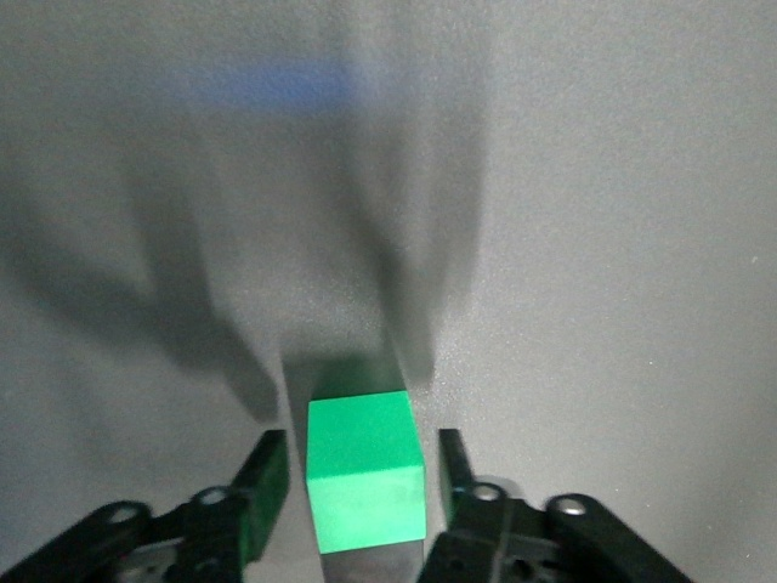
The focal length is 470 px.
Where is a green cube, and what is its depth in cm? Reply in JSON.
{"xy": [366, 458], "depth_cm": 13.1}
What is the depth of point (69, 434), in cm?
15.9
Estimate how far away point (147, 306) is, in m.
0.138
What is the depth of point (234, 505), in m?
0.114
